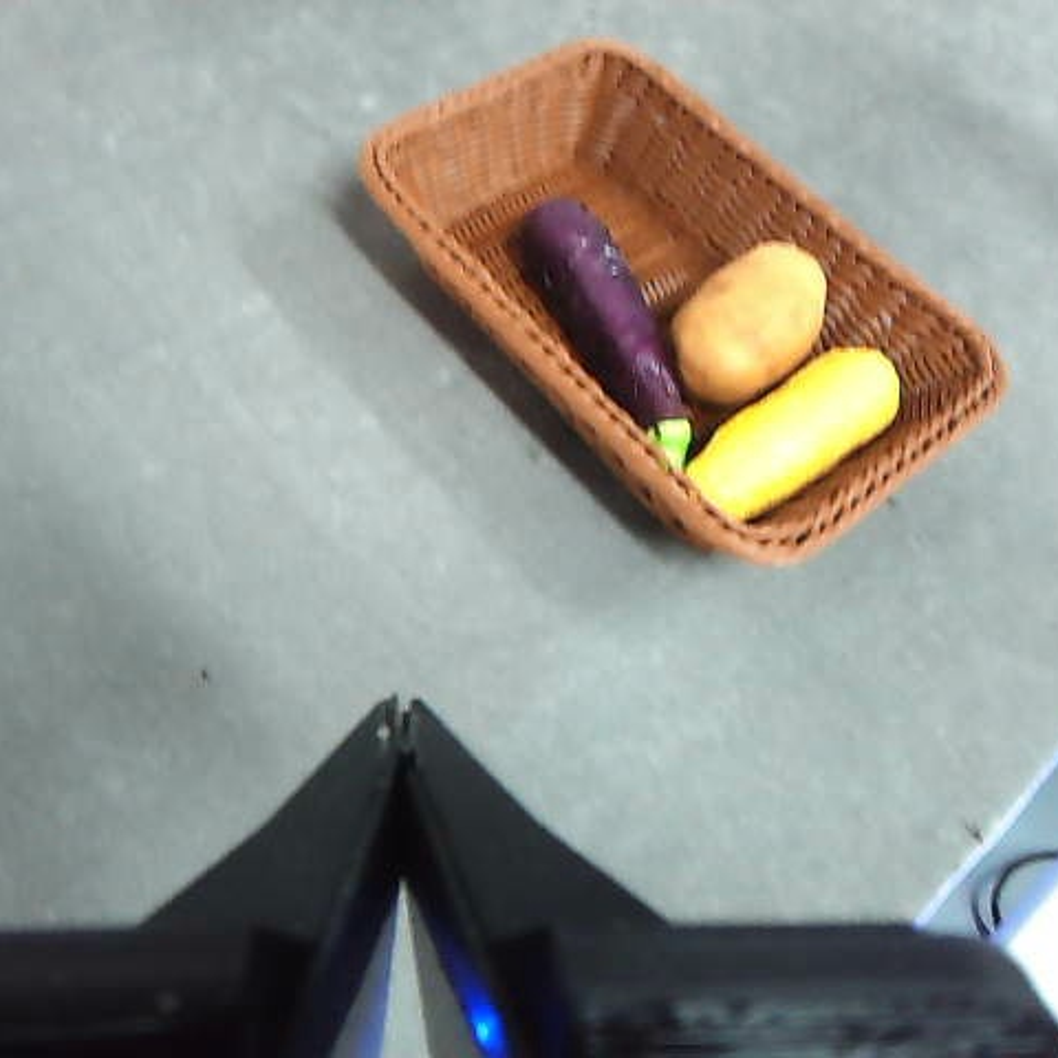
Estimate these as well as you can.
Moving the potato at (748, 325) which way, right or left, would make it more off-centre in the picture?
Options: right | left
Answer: right
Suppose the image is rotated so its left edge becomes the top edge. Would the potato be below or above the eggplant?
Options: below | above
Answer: below
